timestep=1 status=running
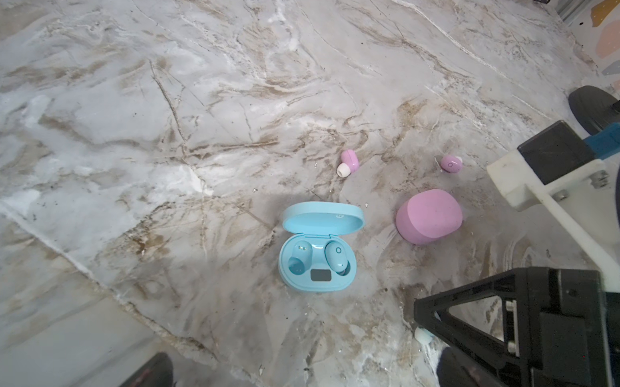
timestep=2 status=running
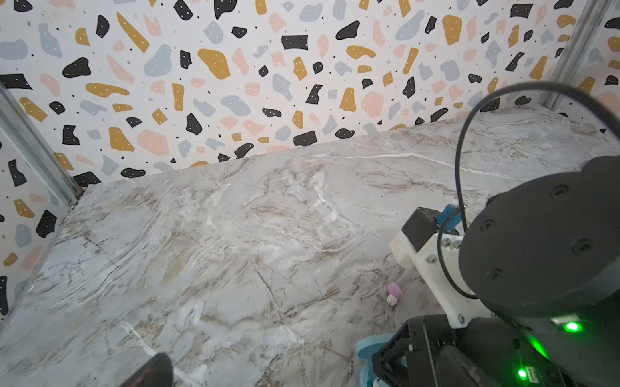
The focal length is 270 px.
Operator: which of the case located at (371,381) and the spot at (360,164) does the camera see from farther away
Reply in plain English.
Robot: The spot at (360,164), by depth.
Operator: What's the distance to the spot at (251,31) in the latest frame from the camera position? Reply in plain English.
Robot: The depth is 0.517 m.
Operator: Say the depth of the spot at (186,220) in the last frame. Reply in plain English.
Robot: Close to 0.470 m.
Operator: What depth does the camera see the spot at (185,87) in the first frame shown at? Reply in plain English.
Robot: I'd say 0.255 m.
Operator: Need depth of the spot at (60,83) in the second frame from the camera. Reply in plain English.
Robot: The spot at (60,83) in the second frame sits about 0.479 m away.
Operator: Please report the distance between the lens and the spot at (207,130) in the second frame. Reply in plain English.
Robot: About 0.593 m from the camera.
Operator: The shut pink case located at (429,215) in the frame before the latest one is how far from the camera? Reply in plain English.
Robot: Roughly 0.233 m from the viewpoint.
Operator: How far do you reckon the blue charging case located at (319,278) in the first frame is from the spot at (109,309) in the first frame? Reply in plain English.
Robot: approx 0.136 m
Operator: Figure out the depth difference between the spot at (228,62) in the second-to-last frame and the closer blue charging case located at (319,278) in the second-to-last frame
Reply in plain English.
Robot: Something like 0.097 m.
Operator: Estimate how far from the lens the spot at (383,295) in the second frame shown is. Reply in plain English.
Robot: Somewhere near 0.341 m.
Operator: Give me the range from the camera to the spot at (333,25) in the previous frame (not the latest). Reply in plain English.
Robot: 0.368 m.
